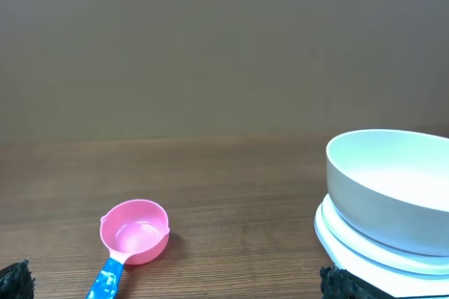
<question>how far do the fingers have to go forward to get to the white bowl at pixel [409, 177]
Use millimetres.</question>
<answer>250 millimeters</answer>
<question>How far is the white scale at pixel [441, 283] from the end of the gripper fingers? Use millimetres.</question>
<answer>293 millimeters</answer>
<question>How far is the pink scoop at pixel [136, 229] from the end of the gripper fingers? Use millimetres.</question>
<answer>272 millimeters</answer>
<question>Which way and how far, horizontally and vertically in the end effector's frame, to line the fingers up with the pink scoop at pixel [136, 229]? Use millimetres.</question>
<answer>left by 55 millimeters, then down by 145 millimeters</answer>
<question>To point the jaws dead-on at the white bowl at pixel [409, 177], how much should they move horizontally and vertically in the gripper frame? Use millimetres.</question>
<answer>right by 264 millimeters, then down by 90 millimeters</answer>
